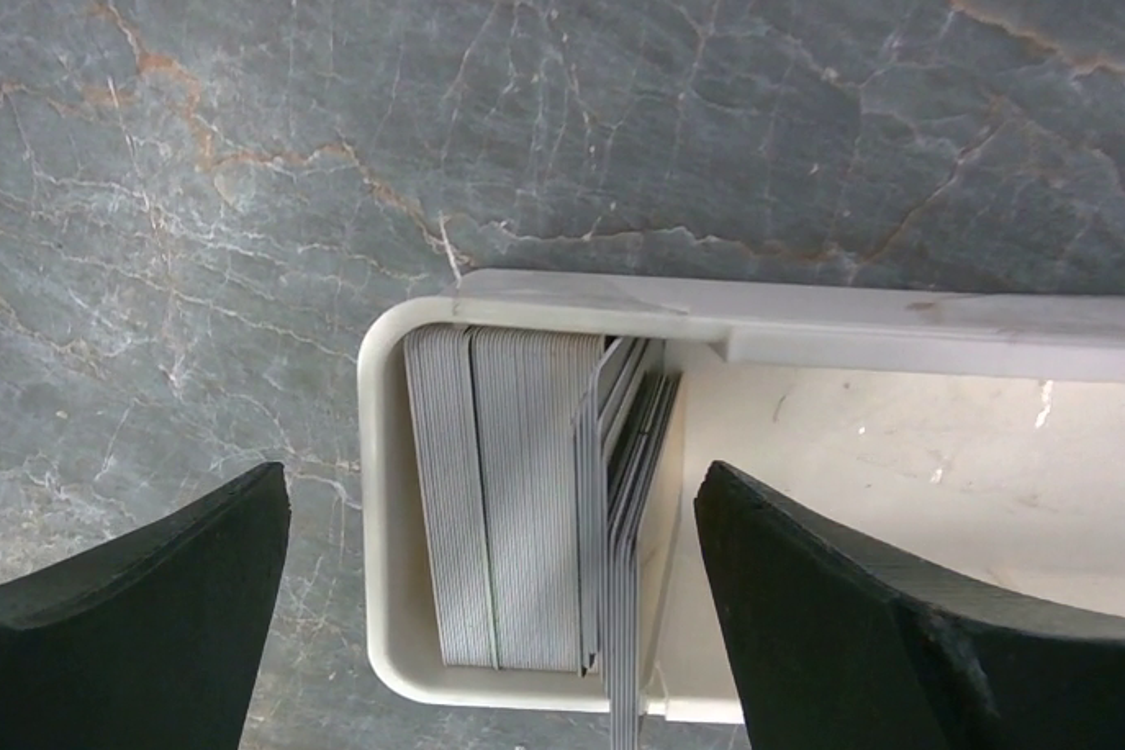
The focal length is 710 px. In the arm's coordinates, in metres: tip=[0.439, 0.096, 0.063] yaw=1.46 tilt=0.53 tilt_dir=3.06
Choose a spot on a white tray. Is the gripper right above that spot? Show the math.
White tray: at (973, 421)
Going straight down, the gripper lands at: (491, 474)
Error right in the image ~ 0.134 m
Error up in the image ~ -0.008 m (measured parallel to the ground, though from here the point appears above the landing spot)
Image right, in the arm's axes = (cos(yaw), sin(yaw)) = (cos(1.46), sin(1.46)) = (0.111, 0.994)
Image up, in the arm's axes = (-sin(yaw), cos(yaw)) = (-0.994, 0.111)
Move = error right * image right + error up * image up = 0.134 * (0.111, 0.994) + (-0.008) * (-0.994, 0.111) = (0.023, 0.132) m
New position = tip + move = (0.439, 0.096) + (0.023, 0.132) = (0.462, 0.228) m
Length of the move = sqrt(0.023**2 + 0.132**2) = 0.134 m
Lined up (within 0.02 m)? 0.134 >= 0.02, so no
